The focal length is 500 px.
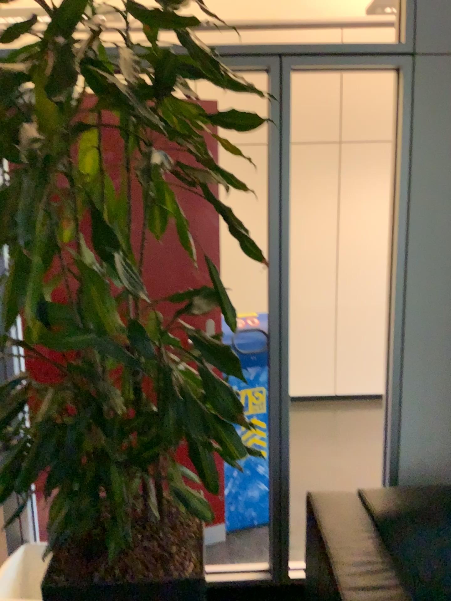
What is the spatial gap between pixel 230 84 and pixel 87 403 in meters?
0.87

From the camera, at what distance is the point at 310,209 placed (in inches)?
159

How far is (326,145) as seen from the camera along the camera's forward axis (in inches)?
156

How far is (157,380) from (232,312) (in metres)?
0.27

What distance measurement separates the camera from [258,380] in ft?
8.43

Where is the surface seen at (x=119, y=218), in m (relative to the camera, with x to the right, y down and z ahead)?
(-0.27, -0.19, 1.28)

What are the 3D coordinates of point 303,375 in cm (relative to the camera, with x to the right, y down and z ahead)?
(66, 69, 427)

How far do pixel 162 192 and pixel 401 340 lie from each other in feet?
4.16

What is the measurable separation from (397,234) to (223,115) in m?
1.05

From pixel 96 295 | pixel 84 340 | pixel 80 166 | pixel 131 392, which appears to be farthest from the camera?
pixel 80 166

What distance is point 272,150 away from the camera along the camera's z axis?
1.84 metres

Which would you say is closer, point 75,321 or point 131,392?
point 75,321

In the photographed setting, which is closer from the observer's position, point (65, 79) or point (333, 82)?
point (65, 79)

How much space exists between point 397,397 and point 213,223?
105 cm

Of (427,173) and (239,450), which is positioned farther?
(427,173)

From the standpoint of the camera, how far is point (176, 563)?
1252mm

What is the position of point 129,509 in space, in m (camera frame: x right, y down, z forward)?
(-0.23, 0.52, 1.21)

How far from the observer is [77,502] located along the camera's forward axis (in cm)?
117

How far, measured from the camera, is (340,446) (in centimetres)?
357

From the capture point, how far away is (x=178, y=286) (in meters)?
2.27

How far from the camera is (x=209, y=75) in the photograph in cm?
124

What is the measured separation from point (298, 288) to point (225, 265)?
0.70m

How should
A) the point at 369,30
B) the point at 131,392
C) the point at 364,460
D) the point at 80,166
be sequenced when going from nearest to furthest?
the point at 131,392, the point at 80,166, the point at 364,460, the point at 369,30
